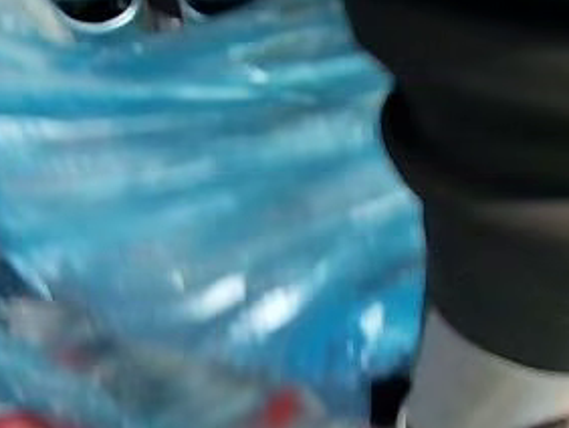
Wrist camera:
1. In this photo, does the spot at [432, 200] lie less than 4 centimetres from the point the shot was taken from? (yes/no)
no
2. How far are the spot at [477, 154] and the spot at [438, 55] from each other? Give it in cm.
1
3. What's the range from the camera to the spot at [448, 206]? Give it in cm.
6
